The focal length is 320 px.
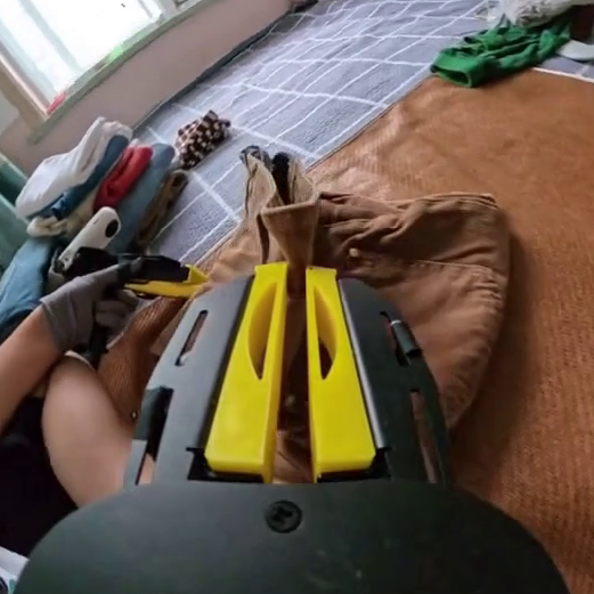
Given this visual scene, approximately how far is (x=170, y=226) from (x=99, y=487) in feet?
1.871

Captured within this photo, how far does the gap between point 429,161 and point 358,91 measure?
0.390 metres

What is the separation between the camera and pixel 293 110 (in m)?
0.792

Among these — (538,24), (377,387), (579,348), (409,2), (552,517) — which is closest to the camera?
(377,387)

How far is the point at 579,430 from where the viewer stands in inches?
7.41

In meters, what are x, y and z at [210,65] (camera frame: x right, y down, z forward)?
(-0.552, -1.413, 1.625)

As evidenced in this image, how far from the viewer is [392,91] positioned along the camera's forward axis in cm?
61.5

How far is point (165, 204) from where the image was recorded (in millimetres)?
765

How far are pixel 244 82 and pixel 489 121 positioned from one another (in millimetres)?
1113

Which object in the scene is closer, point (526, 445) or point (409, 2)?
point (526, 445)

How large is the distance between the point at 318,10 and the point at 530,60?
63.29 inches

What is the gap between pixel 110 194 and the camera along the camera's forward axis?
60.9 cm

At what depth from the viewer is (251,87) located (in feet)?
3.592

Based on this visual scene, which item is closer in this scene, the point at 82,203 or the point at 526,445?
the point at 526,445

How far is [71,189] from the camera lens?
0.543 meters

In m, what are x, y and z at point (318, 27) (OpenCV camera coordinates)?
(0.098, -1.339, 1.256)

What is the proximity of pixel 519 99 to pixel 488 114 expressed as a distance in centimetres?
7.9

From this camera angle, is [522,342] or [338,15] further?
[338,15]

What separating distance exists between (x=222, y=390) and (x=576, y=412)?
28.9cm

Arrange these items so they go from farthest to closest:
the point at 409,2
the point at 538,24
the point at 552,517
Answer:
the point at 409,2, the point at 538,24, the point at 552,517

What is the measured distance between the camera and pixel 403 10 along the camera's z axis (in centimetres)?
94.5

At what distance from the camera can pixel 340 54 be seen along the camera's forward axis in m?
0.898

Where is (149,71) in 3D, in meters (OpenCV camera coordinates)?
(-0.877, -1.293, 1.473)
